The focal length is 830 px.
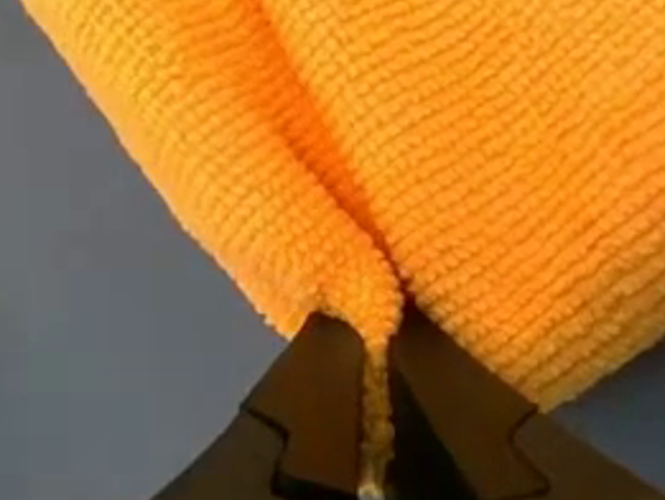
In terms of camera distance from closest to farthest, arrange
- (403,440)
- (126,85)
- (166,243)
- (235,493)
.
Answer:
(235,493) → (403,440) → (126,85) → (166,243)

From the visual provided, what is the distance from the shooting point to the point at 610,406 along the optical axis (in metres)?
0.10

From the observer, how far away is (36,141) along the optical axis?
0.525 ft

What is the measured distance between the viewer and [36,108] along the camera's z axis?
0.16 meters

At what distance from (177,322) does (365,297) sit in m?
0.05

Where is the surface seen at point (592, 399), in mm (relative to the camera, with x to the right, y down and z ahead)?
(31, 18, 103)

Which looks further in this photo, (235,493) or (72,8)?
(72,8)

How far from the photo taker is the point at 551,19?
9.8 centimetres

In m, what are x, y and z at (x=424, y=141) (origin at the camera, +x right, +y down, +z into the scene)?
(0.011, -0.013, 0.101)

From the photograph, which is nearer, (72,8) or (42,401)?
(72,8)

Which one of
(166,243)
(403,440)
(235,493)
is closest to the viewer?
(235,493)

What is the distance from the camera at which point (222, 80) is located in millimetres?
106

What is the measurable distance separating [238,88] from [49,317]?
0.255 ft

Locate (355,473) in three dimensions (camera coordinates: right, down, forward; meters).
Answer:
(0.002, 0.018, 0.068)

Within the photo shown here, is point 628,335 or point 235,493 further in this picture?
point 628,335

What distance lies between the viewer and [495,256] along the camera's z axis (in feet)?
0.32

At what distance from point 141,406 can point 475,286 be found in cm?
7.4

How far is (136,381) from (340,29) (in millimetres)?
76

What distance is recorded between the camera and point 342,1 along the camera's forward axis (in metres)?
0.10

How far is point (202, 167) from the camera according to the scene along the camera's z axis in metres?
0.10

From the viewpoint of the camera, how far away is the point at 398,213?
10.0 centimetres

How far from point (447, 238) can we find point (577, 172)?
0.02 m
